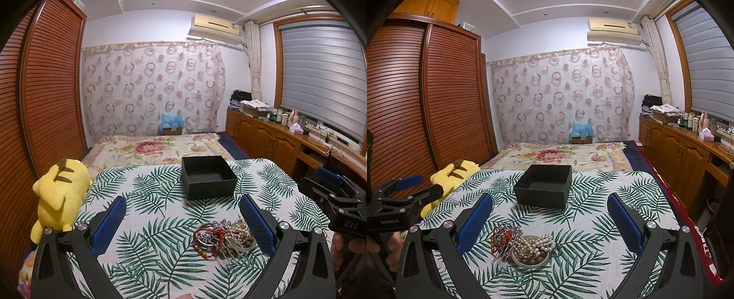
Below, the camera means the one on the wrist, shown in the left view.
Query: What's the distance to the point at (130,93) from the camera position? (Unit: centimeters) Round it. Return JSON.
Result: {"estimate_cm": 185}
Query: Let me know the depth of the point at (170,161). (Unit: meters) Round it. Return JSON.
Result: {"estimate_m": 1.06}
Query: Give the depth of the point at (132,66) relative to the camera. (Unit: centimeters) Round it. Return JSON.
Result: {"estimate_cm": 168}
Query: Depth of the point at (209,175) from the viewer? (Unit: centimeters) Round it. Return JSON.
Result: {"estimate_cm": 43}
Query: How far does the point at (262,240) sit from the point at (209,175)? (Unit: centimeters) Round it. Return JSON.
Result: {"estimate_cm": 37}
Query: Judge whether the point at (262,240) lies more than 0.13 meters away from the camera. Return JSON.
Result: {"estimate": false}
